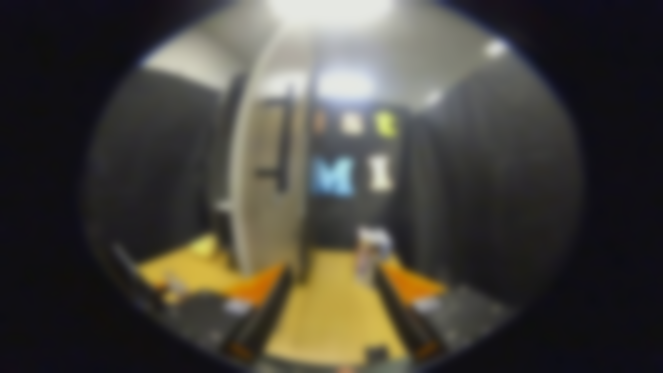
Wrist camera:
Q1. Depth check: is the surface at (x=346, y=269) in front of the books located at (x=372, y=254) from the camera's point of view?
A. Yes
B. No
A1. B

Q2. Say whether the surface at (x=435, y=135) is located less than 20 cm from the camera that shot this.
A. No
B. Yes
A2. A

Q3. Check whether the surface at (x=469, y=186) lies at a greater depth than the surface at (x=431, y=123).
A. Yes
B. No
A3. B

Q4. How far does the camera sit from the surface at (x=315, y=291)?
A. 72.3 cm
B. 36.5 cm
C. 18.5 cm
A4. C

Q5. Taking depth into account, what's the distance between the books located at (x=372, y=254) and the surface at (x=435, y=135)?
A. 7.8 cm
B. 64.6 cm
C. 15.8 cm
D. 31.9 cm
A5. D

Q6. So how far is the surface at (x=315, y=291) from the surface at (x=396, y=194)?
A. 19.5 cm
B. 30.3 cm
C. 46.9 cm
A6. B

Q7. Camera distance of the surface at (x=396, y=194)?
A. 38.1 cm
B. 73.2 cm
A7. A

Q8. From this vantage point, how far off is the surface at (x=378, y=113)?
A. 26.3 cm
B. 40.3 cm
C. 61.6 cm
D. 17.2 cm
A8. B

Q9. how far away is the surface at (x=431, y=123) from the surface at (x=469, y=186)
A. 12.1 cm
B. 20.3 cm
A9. B

